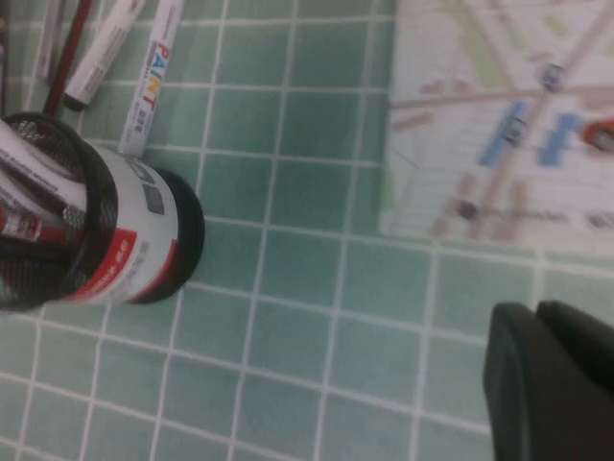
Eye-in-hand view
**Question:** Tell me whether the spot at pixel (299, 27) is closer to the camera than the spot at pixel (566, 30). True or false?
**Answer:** false

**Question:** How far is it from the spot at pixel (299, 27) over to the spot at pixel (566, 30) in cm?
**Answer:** 14.5 centimeters

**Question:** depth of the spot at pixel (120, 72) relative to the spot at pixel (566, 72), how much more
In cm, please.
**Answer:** 10.7 centimeters

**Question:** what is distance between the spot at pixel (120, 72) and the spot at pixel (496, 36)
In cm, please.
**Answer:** 23.5 centimeters

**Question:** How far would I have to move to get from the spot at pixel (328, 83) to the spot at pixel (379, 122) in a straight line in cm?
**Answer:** 4.0 centimeters

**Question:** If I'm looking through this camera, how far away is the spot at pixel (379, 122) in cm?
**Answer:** 31.9 centimeters

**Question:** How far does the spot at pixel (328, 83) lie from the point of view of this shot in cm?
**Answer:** 33.3 centimeters

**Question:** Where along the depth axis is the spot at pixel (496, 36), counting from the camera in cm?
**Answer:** 29.3 centimeters

